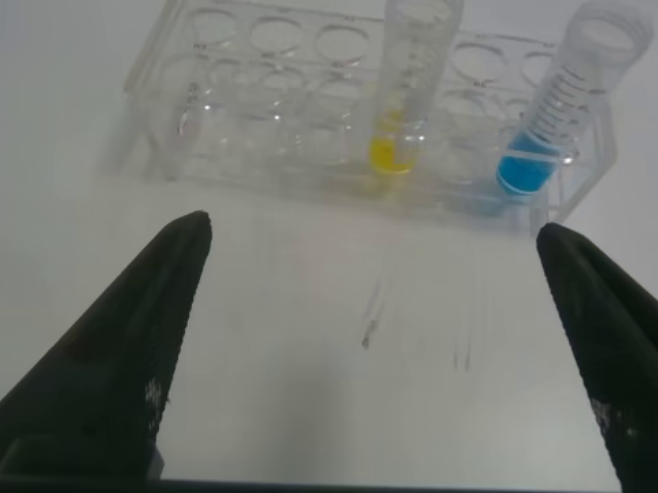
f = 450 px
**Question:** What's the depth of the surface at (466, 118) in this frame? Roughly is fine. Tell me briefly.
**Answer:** Approximately 28 cm.

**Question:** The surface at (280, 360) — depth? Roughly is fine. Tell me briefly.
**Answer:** Its depth is about 24 cm.

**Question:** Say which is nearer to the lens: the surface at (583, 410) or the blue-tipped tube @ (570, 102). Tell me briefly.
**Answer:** I'd say the blue-tipped tube @ (570, 102).

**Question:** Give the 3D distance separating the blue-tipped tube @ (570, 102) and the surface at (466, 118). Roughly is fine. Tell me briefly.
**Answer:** I'd say 10 cm.

